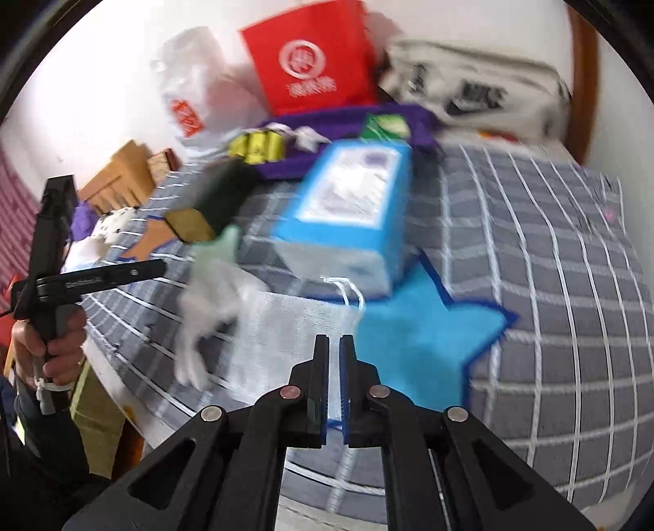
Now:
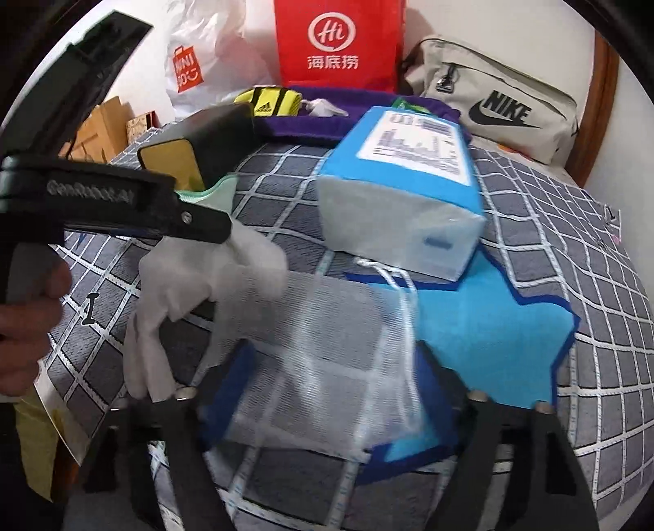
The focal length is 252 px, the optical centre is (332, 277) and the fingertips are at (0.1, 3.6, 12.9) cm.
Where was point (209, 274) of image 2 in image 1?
[221, 305]
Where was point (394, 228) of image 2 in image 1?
[329, 264]
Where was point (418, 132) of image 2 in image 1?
[357, 174]
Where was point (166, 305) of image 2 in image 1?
[198, 327]
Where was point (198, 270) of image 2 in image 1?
[215, 302]
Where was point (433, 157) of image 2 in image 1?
[355, 205]
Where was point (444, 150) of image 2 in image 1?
[374, 191]
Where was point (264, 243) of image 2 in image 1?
[253, 280]
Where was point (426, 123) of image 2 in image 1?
[369, 158]
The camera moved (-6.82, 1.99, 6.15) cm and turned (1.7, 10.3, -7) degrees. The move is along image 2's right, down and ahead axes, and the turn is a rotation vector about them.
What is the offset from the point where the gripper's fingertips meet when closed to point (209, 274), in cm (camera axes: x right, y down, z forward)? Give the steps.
Match in image 1: (221, 305)
Lens distortion: too large to triangulate
Depth ~ 12.6 cm
Right of the camera ~ -6.7 cm
Down from the camera ~ -0.2 cm
From the fingertips = (right, down, depth) - fingertips = (-6.7, -0.2, 12.6) - (0.1, 3.6, 12.9) = (-6.8, -3.8, -0.3) cm
Between the fingers? no
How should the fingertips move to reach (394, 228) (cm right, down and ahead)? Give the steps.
Match in image 1: (329, 264)
Lens distortion: small
With the camera's turn undone = (329, 264) rotated by (-1.7, -10.3, 7) degrees = (284, 268)
Shift in x = 284 - 394 = -110 px
Pixels from centre = 284 - 332 = -48 px
Depth = (focal length * move right - pixels from centre * move ahead) / shift = (252 * (-6.82) - (-48) * 6.15) / (-110) = (-1718.64 - (-295.2)) / (-110) = -1423.44 / (-110) = 12.9 cm
Right of the camera ~ 3.3 cm
Down from the camera ~ -2.6 cm
From the fingertips = (right, down, depth) - fingertips = (3.3, -2.6, 12.9) - (0.1, 3.6, 12.9) = (3.2, -6.2, 0.0) cm
Between the fingers? no
